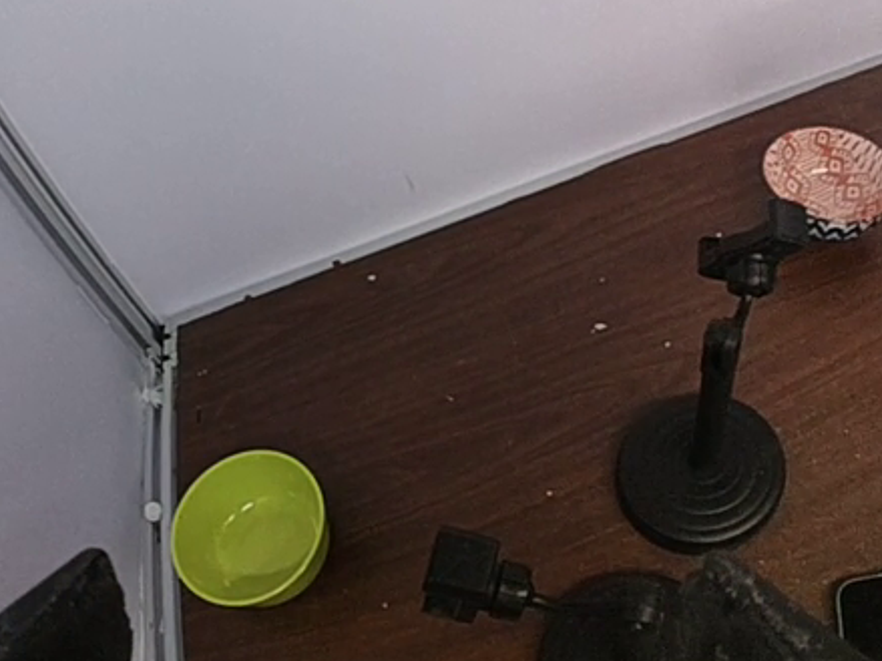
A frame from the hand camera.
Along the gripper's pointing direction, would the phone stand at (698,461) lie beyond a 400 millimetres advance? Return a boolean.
False
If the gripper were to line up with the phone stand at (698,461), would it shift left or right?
Hmm, right.
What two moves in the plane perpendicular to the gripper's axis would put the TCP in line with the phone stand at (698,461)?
It's 180 millimetres right and 184 millimetres down.
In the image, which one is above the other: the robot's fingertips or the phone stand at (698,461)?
The phone stand at (698,461) appears above the robot's fingertips in the image.
